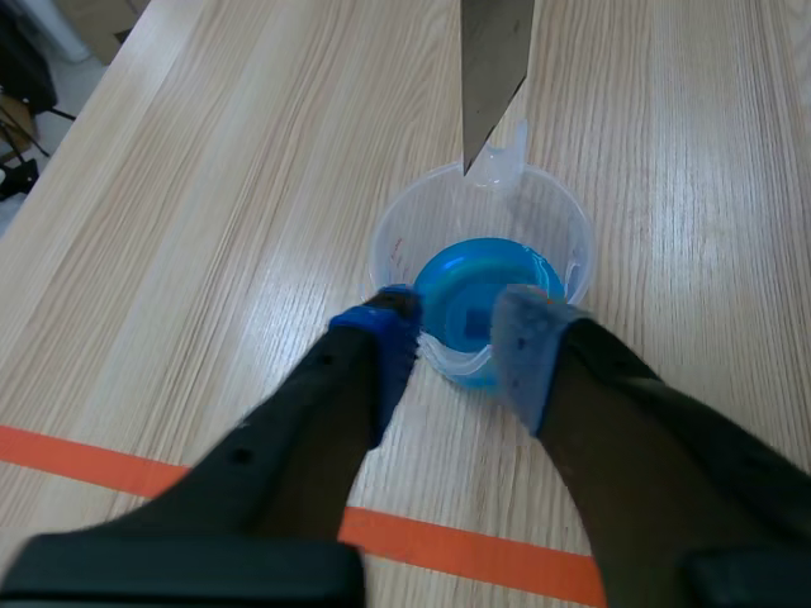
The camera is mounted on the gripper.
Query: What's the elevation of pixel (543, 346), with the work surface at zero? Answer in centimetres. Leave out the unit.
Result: 14.2
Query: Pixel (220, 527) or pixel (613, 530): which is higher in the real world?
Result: pixel (220, 527)
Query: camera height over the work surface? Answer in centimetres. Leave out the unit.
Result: 25.6
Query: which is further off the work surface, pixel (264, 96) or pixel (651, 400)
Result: pixel (651, 400)
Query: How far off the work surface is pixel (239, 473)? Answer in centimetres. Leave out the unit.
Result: 18.6
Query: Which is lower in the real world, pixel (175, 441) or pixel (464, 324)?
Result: pixel (175, 441)
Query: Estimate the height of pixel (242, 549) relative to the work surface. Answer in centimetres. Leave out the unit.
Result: 20.1
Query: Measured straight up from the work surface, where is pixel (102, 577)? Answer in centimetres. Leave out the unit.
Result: 20.5
